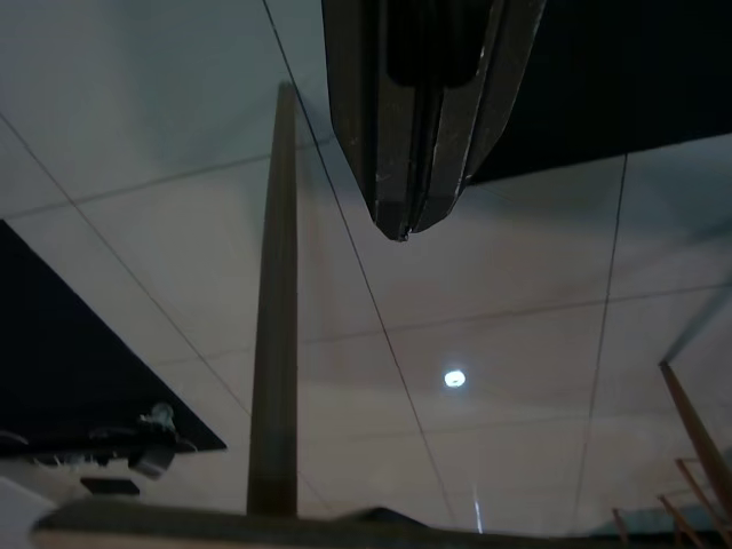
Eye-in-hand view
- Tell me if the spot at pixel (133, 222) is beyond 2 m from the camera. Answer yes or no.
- No.
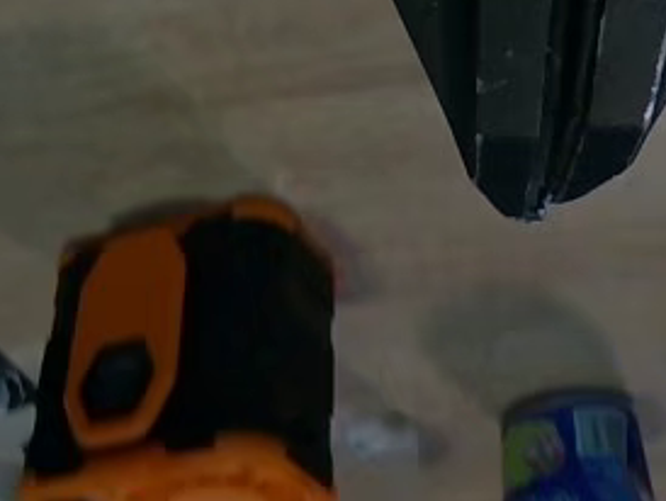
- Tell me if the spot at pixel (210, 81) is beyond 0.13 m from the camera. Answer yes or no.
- Yes.
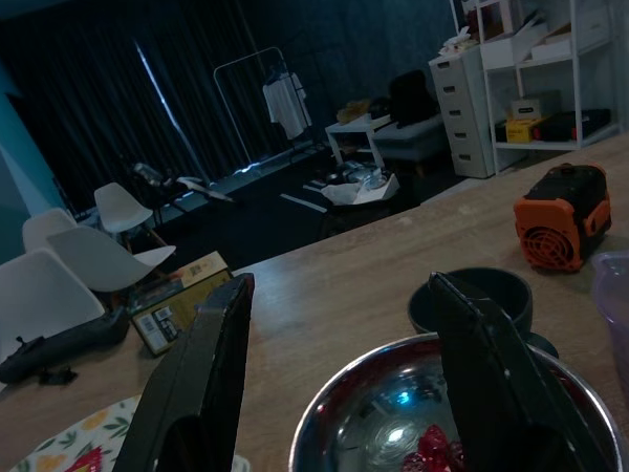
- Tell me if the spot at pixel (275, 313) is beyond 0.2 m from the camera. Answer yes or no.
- Yes.
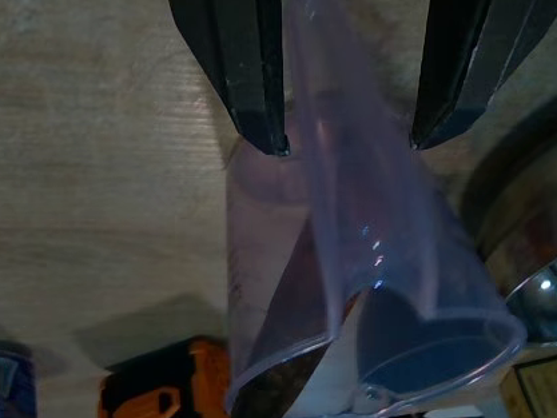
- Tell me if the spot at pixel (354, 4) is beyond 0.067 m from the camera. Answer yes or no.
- Yes.
